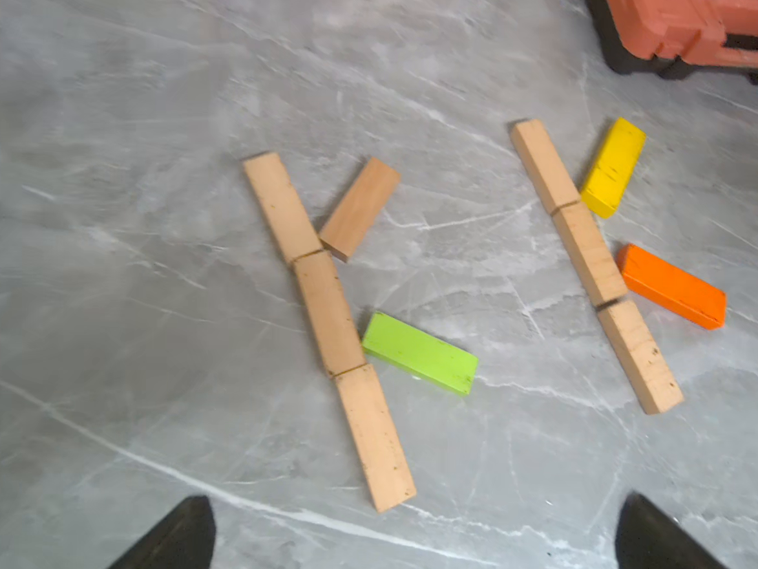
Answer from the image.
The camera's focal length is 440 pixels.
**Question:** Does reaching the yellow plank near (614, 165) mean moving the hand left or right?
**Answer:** right

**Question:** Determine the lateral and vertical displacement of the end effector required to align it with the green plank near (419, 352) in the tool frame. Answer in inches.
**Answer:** right 0.2in / down 3.1in

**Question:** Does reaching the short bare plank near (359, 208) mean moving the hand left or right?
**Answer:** left

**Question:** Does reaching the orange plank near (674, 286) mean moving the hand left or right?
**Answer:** right

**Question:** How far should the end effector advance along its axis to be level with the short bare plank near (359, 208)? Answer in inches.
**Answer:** 9.1in

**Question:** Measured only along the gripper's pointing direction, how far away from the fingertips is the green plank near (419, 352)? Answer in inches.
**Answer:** 6.6in

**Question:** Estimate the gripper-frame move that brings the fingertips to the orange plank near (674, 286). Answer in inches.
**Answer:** right 8.2in / down 2.9in / forward 9.4in

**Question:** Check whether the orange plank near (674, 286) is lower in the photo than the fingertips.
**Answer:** no

